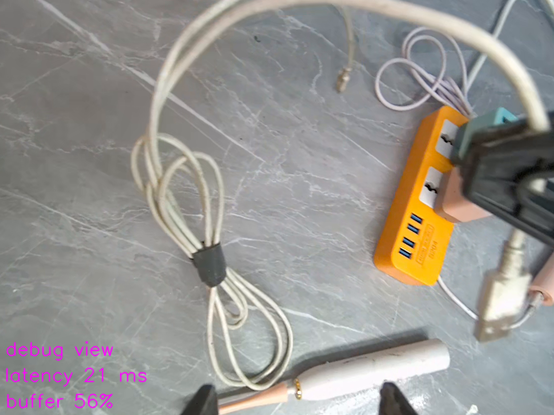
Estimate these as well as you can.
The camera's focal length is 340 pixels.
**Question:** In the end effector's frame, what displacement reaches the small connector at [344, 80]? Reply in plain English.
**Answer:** Along the gripper's own axes, the small connector at [344, 80] is offset from the fingertips by 1.7 inches to the right, 1.8 inches up and 11.3 inches forward.

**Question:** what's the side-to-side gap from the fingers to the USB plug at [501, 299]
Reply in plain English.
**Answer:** In the left-right direction, the USB plug at [501, 299] is displaced from the claw by 2.7 inches to the right.

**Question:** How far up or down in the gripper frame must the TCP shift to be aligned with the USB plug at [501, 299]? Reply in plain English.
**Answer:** To bring the jaws onto the USB plug at [501, 299] vertically in the wrist view, the gripper should travel 0.4 inches up.

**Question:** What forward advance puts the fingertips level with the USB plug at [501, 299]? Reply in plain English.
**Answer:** The gripper's remaining advance to be level with the USB plug at [501, 299] is 1.1 inches.

